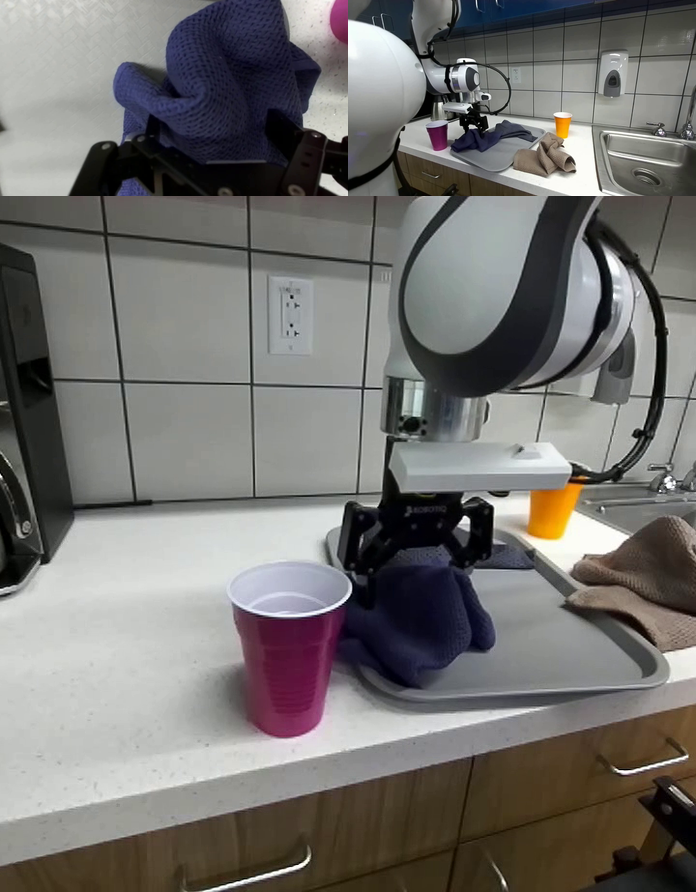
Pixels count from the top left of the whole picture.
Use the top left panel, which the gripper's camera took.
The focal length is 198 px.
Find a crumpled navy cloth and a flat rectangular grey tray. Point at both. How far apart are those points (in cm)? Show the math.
Crumpled navy cloth: at (230, 81), depth ~ 12.7 cm
Flat rectangular grey tray: at (68, 81), depth ~ 19.4 cm
Gap across the image ~ 14.1 cm
Depth gap = 19.4 - 12.7 = 6.7 cm
Distance = sqrt(gap across the image**2 + depth gap**2) = sqrt(14.1**2 + 6.7**2) = 15.6 cm
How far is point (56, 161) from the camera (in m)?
0.23
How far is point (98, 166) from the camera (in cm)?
9.0
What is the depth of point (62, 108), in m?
0.20
